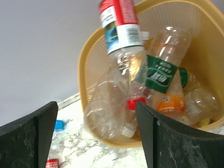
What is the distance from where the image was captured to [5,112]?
27.02 inches

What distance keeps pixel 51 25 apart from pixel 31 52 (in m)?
0.11

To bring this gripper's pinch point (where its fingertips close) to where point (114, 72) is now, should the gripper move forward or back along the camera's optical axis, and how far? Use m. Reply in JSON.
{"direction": "forward", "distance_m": 0.111}

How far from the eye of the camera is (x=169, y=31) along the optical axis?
288mm

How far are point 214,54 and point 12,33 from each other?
44.9cm

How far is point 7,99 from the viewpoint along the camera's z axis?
1.962 feet

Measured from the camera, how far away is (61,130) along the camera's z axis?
660mm

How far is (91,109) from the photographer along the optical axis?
25.7 cm

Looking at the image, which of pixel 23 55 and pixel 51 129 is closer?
pixel 51 129

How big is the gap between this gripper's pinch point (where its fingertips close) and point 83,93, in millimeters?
145

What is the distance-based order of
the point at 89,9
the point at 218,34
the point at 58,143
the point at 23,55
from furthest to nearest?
1. the point at 58,143
2. the point at 23,55
3. the point at 89,9
4. the point at 218,34

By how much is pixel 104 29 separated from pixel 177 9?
0.14 m

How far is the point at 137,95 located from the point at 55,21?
280mm

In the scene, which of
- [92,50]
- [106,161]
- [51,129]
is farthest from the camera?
[106,161]

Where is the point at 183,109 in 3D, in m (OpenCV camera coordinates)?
(0.139, 0.050, 0.303)

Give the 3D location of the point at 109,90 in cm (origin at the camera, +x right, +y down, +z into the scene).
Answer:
(-0.5, 1.1, 26.0)

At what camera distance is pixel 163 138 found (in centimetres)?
8.4

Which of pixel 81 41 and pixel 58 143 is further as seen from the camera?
pixel 58 143

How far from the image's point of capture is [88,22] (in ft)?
1.32

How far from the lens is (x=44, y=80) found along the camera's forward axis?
557mm

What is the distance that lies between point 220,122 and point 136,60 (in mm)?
139

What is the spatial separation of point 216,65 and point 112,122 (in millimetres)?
228

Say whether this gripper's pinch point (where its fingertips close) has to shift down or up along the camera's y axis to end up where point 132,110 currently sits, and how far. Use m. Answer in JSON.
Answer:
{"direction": "down", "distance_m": 0.026}

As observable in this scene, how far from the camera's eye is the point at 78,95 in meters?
0.70

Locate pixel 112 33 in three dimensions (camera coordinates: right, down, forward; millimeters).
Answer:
(1, -82, 246)

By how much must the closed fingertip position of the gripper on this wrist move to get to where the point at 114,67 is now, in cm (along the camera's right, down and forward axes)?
(2.0, -4.7, 10.9)

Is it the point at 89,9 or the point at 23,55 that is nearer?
the point at 89,9
